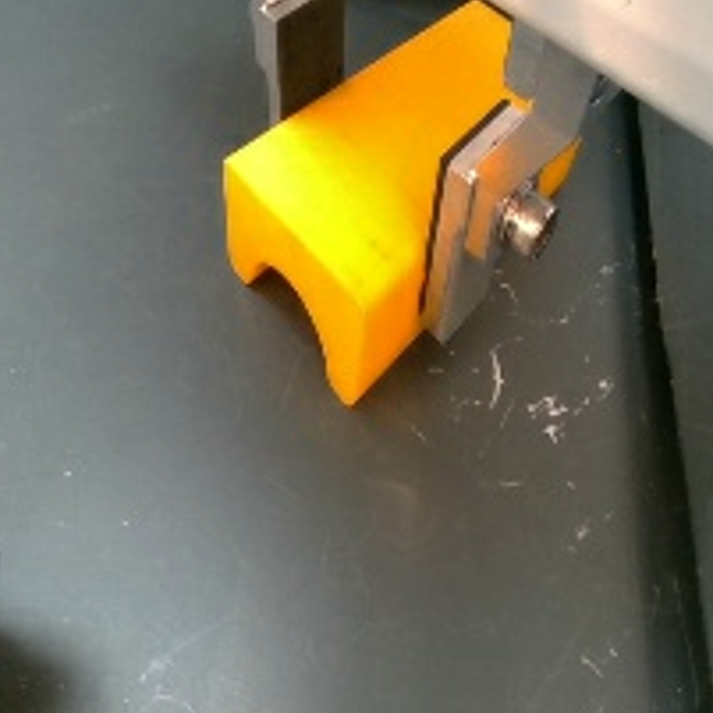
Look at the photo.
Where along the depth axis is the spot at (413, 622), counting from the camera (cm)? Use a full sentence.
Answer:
The spot at (413, 622) is at a depth of 11.4 cm.
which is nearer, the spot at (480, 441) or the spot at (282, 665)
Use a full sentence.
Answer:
Between the spot at (480, 441) and the spot at (282, 665), the one more in the foreground is the spot at (282, 665).
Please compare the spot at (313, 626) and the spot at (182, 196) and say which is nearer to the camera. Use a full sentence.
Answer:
Out of the spot at (313, 626) and the spot at (182, 196), closest to the camera is the spot at (313, 626).
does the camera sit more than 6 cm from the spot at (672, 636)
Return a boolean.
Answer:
true
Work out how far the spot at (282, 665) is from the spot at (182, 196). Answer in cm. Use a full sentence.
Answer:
A string stretched from the spot at (282, 665) to the spot at (182, 196) would measure 10.4 cm.
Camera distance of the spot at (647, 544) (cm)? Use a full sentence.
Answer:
Seen from the camera, the spot at (647, 544) lies at a depth of 12.8 cm.
